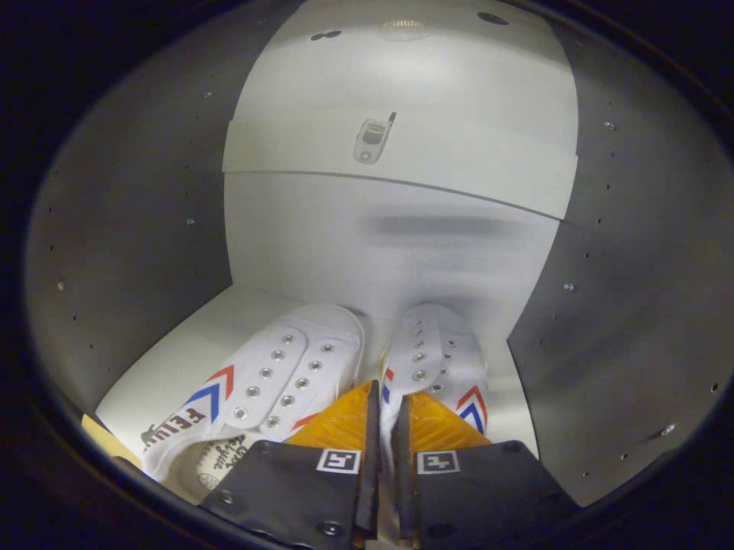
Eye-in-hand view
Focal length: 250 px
So is point (262,246) further from the camera than 400 mm, would you say?
=> no
What's the as-the-crow-flies distance from point (337,149) to point (272,156) (mm)?
=> around 73 mm
Find the distance between point (465,182) and the camera. Give it in mm.
=> around 192 mm
Quick one: depth of point (228,205) (mm)?
=> around 256 mm
